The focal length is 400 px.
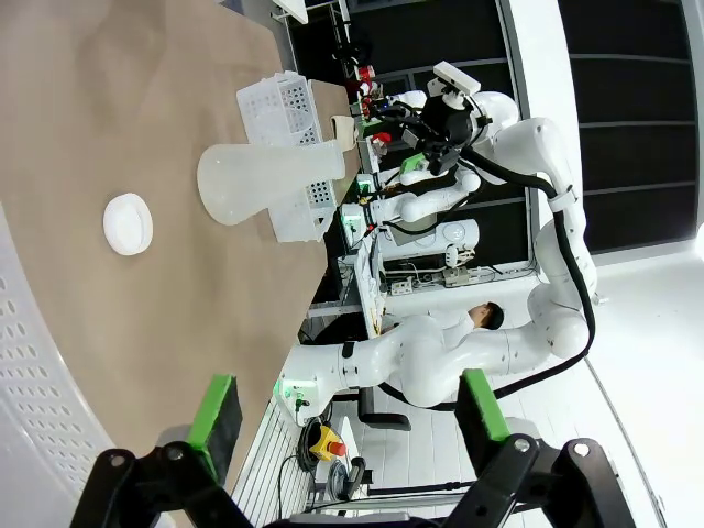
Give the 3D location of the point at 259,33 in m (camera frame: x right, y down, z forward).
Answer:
(-0.188, -0.484, 0.699)

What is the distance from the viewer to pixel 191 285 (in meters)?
0.401

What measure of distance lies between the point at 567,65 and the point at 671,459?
3.732 m

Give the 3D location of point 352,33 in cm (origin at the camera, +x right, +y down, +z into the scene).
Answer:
(1.7, -253.8, 374.6)

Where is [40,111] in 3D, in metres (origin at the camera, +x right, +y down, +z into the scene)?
(-0.225, -0.115, 0.208)

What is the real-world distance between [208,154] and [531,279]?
4.952 metres

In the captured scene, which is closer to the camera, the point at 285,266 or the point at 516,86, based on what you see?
the point at 285,266

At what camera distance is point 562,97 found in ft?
11.447

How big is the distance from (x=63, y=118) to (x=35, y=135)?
0.035 metres

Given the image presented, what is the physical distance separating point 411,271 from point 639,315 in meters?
2.951

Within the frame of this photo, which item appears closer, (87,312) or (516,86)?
(87,312)

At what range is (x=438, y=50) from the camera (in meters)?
3.711

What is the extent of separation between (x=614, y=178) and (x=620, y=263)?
1.113m

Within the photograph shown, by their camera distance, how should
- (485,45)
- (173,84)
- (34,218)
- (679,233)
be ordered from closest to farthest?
(34,218) → (173,84) → (485,45) → (679,233)

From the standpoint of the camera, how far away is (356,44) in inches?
135.50

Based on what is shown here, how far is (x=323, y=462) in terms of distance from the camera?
3.364ft

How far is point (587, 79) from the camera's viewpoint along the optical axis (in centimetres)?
333.8

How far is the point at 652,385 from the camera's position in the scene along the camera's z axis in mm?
2537

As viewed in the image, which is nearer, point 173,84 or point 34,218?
point 34,218

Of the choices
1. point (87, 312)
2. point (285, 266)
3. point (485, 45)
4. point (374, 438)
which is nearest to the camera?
point (87, 312)

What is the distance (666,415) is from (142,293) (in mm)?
3427

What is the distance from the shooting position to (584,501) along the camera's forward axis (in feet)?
0.252

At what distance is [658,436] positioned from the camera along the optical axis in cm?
211.4
